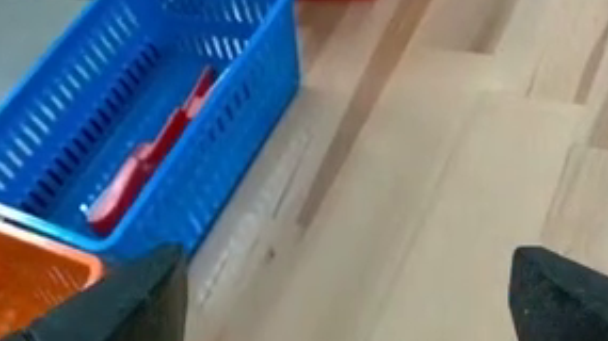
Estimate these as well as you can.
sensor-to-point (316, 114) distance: 337 millimetres
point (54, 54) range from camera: 335 millimetres
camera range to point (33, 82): 327 millimetres
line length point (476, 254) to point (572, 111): 78 millimetres
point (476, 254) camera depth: 264 millimetres
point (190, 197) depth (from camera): 287 millimetres
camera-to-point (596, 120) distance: 285 millimetres
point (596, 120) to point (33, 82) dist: 254 millimetres
